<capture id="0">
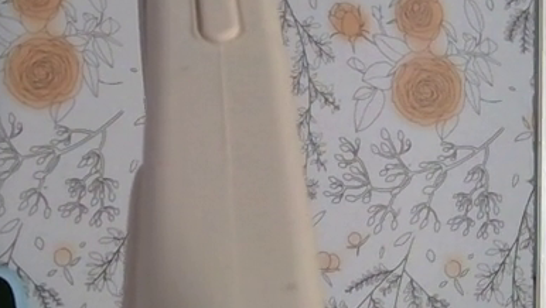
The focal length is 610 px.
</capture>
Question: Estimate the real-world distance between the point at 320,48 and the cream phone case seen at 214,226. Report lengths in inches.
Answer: 11.5

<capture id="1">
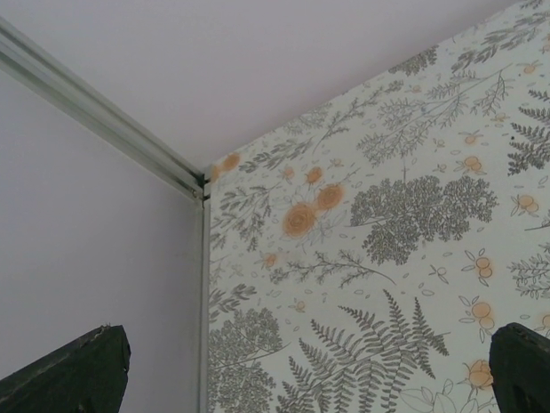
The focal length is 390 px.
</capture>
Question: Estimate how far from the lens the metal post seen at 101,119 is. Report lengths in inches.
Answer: 18.2

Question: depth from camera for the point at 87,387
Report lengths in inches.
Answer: 3.2

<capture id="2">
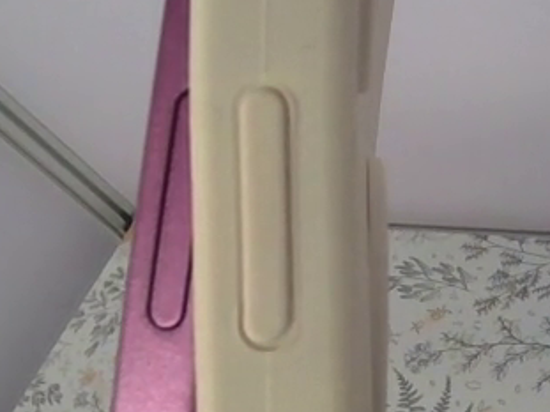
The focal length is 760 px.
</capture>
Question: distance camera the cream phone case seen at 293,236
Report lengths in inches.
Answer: 2.1

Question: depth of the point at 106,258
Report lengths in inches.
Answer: 34.6

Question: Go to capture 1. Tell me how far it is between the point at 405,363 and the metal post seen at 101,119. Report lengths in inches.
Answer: 16.2

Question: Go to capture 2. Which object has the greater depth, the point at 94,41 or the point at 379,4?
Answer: point at 94,41

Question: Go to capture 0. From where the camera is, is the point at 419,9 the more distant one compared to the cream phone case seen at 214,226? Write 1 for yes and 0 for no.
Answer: 1

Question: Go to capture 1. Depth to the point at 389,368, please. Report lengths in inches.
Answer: 11.4

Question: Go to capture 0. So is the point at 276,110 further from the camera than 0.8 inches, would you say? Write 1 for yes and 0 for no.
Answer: 1

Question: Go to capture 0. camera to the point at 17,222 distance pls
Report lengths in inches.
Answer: 11.9

